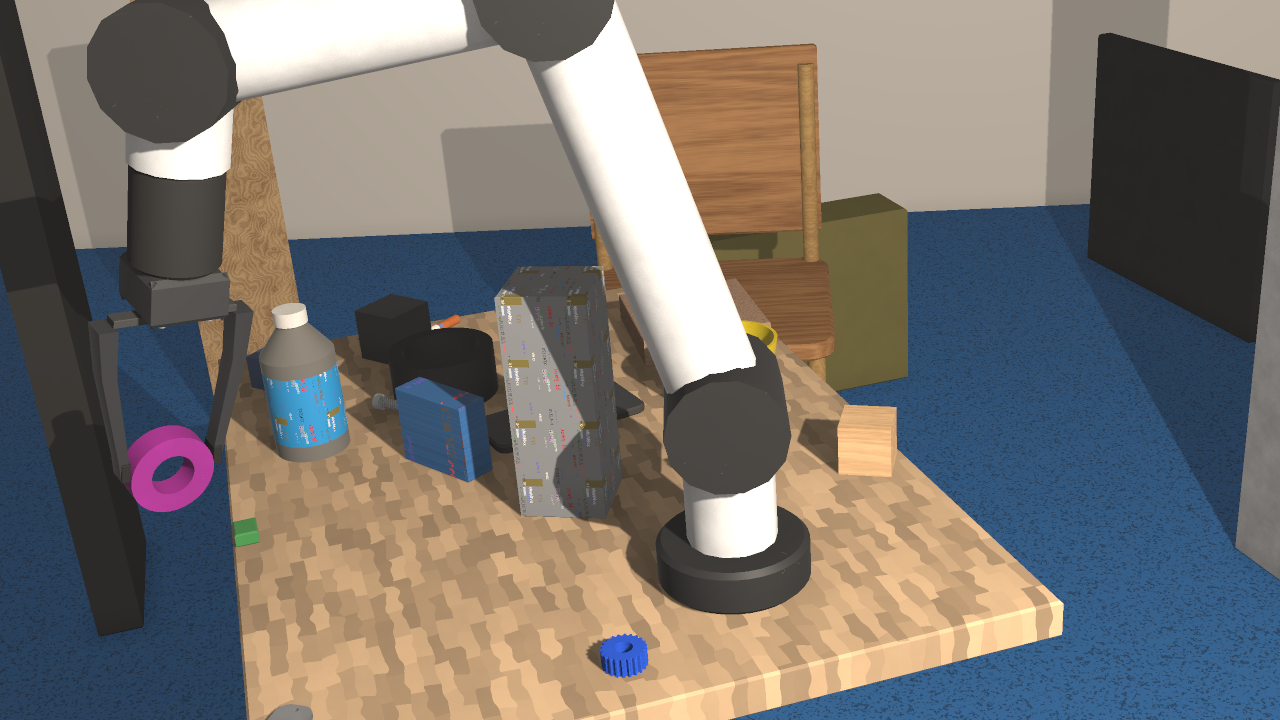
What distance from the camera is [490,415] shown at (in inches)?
53.53

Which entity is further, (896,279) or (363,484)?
(896,279)

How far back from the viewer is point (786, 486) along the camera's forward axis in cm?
120.7

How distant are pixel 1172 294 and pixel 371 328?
8.340ft

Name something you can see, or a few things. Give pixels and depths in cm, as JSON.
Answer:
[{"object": "bolt", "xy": [384, 402], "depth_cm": 140.0}, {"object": "block", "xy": [867, 440], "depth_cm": 120.0}]

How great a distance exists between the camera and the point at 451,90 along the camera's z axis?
14.050 feet

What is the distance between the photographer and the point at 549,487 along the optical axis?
3.864ft

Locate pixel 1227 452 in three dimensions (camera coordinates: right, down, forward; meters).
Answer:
(1.141, 0.180, 2.810)

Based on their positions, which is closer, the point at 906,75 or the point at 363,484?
the point at 363,484

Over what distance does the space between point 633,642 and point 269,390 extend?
0.479m

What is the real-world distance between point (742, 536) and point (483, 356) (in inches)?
17.40

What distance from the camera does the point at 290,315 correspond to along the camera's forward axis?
128.1cm

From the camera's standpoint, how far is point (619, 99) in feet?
3.007

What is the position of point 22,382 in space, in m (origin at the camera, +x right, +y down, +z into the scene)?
(-1.539, 0.056, 3.606)

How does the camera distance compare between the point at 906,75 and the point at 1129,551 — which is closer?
the point at 1129,551

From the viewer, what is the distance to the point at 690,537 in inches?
41.76

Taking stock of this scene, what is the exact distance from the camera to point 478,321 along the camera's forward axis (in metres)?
1.607

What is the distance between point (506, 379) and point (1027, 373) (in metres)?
2.279
